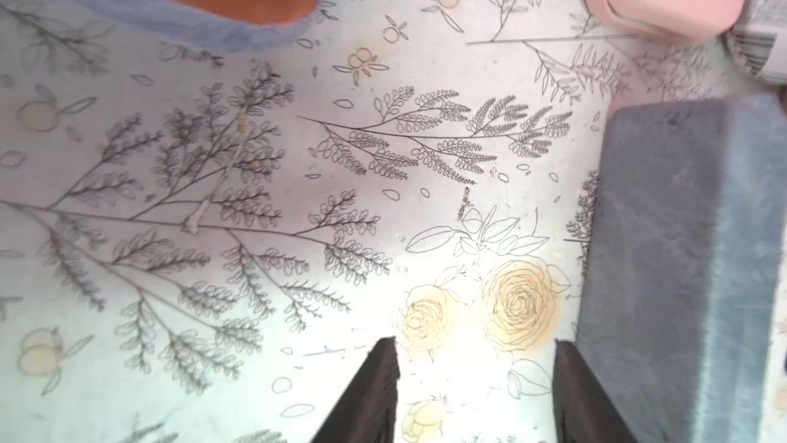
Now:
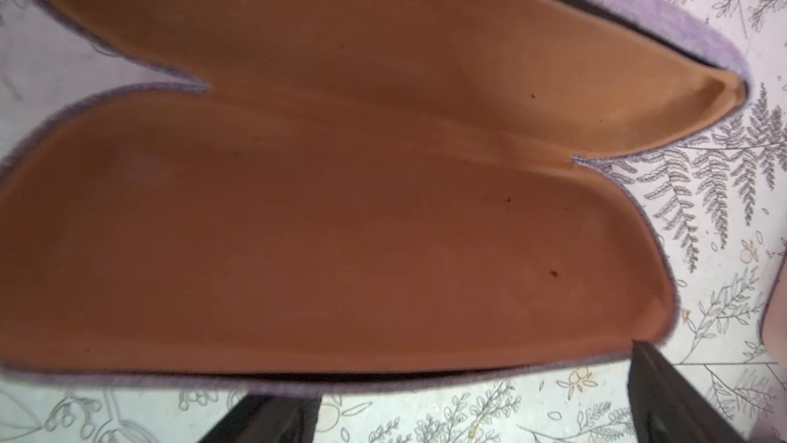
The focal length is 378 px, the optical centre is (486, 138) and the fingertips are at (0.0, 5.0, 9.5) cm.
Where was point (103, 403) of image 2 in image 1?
out of view
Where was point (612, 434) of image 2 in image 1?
[426, 121]
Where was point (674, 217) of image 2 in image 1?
out of view
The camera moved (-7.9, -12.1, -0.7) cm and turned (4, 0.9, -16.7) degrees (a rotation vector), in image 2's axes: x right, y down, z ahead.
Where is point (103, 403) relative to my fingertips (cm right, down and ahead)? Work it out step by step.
In image 1: out of view, so can't triangulate
Depth by eye ~ 10.1 cm
Right of the camera ~ -10.3 cm
Down from the camera ~ 6.6 cm
Offset = (right, down, depth) - fingertips = (-10.3, 6.6, 10.1) - (0.0, 5.0, 9.5) = (-10.3, 1.6, 0.6) cm
Would closing now pinch that exact spot? no
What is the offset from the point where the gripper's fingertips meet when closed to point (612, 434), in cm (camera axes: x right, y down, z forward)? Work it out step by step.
In image 1: (426, 121)
Lens distortion: small
Without the rotation = (426, 121) rotated by (-4, -0.9, 16.7) degrees = (424, 130)
Disparity in y = 130 - 434 = -304 px
Pixels from centre = 130 - 138 = -8 px
Depth = (focal length * move down - pixels from centre * move ahead) / disparity = (378 * (-12.1) - (-8) * (-0.7)) / (-304) = (-4573.8 - 5.6) / (-304) = -4579.4 / (-304) = 15.1 cm
Right of the camera ~ 5.1 cm
Down from the camera ~ 11.1 cm
Offset = (right, down, depth) - fingertips = (5.1, 11.1, 15.1) - (0.0, 5.0, 9.5) = (5.1, 6.1, 5.6) cm
Would closing now pinch that exact spot? no
